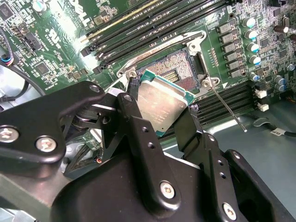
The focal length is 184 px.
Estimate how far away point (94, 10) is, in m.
0.171
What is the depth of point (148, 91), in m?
0.143
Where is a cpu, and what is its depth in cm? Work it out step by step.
Location: (162, 104)
Edge pixels: (139, 82), (178, 117)
Span in pixels = sqrt((178 - 139)^2 + (117 - 82)^2) = 52 px
Physical span ≈ 4.4 cm
Depth = focal length * physical span / span in pixels = 184 * 4.4 / 52 = 15.6 cm
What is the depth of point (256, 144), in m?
0.203
